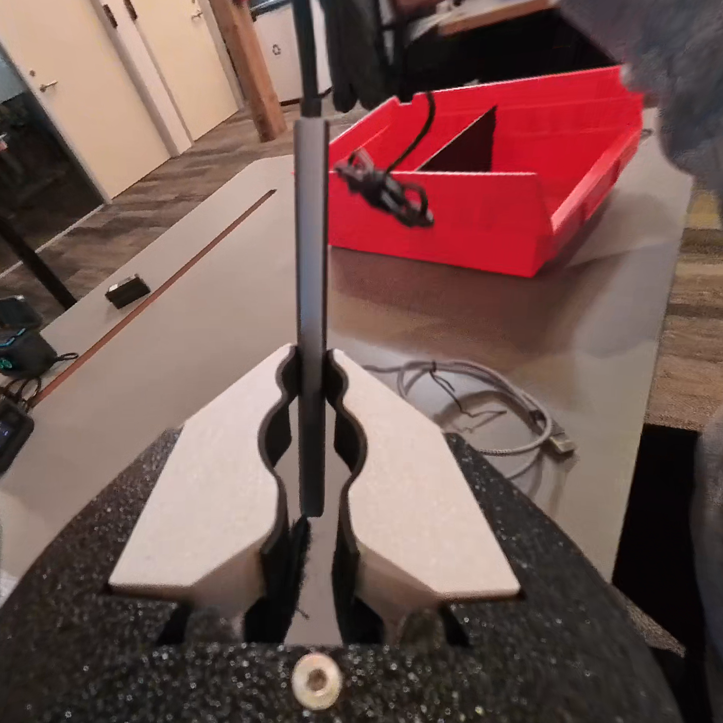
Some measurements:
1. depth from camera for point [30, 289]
2722 millimetres
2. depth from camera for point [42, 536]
317 millimetres
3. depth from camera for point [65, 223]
3478 millimetres
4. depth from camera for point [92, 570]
58 millimetres
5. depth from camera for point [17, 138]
3112 millimetres
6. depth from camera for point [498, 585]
65 millimetres
